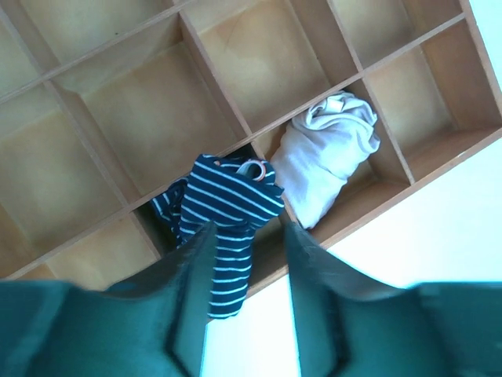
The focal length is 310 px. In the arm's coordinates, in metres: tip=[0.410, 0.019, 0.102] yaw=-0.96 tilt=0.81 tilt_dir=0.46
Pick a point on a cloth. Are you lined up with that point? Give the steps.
Cloth: pixel (328, 139)
Going straight down, the gripper lands at: (238, 211)
Error right in the image: about 0.072 m
Error up in the image: about 0.049 m
Image right, in the arm's axes = (cos(yaw), sin(yaw)) = (cos(-0.96), sin(-0.96)) = (0.574, -0.819)
Image up, in the arm's axes = (-sin(yaw), cos(yaw)) = (0.819, 0.574)
Move = error right * image right + error up * image up = 0.072 * (0.574, -0.819) + 0.049 * (0.819, 0.574) = (0.081, -0.031) m
Target = tip + move = (0.410, 0.019) + (0.081, -0.031) = (0.491, -0.012) m
Distance to move = sqrt(0.081^2 + (-0.031)^2) = 0.087 m
Lined up (within 0.02 m)? 0.087 >= 0.02, so no
